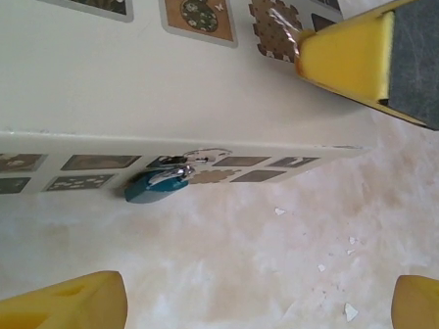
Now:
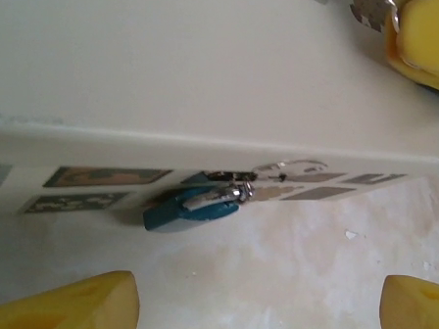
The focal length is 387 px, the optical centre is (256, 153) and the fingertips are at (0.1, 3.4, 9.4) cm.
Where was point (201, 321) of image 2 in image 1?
[147, 264]
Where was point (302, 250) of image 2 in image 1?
[234, 220]
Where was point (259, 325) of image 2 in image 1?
[193, 271]
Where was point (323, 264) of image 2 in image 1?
[253, 232]
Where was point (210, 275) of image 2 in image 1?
[155, 233]
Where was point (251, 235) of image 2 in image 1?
[190, 206]
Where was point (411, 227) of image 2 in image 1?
[339, 208]
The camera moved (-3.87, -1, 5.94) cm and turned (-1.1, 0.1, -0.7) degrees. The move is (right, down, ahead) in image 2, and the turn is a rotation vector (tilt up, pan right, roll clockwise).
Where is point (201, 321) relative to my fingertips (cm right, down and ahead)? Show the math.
Same point in image 1: (147, 264)
Lens distortion: small
Without the rotation = (147, 264) rotated by (1.1, -0.1, 0.7) degrees = (146, 255)
Shift in y = 255 − 321 = -66 px
Pixels from centre = 255 − 153 = 102 px
Depth = (focal length × move down − pixels from centre × move ahead) / shift = (387 × (-1) − 102 × 5.94) / (-66) = (-387 − 605.88) / (-66) = -992.88 / (-66) = 15.0 cm
Right of the camera = (x − centre x) × depth / focal length = (201 − 256) × 15.0 / 387 = -2.1 cm
Down from the camera = (y − centre y) × depth / focal length = (321 − 153) × 15.0 / 387 = 6.5 cm
Offset = (right, down, depth) − fingertips = (-2.1, 6.5, 15.0) − (0.1, 3.4, 9.4) = (-2.2, 3.1, 5.6) cm
Would closing now pinch that exact spot? no
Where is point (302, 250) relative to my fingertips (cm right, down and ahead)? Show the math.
Same point in image 1: (234, 220)
Lens distortion: small
Without the rotation = (234, 220) rotated by (1.1, -0.1, 0.7) degrees = (233, 212)
Shift in x = 233 − 302 = -69 px
Pixels from centre = 233 − 256 = -23 px
Depth = (focal length × move right − pixels from centre × move ahead) / shift = (387 × (-3.87) − (-23) × 5.94) / (-69) = (-1497.69 − (-136.62)) / (-69) = -1361.07 / (-69) = 19.7 cm
Right of the camera = (x − centre x) × depth / focal length = (302 − 256) × 19.7 / 387 = 2.3 cm
Down from the camera = (y − centre y) × depth / focal length = (250 − 153) × 19.7 / 387 = 4.9 cm
Offset = (right, down, depth) − fingertips = (2.3, 4.9, 19.7) − (0.1, 3.4, 9.4) = (2.2, 1.5, 10.3) cm
Would closing now pinch that exact spot? no
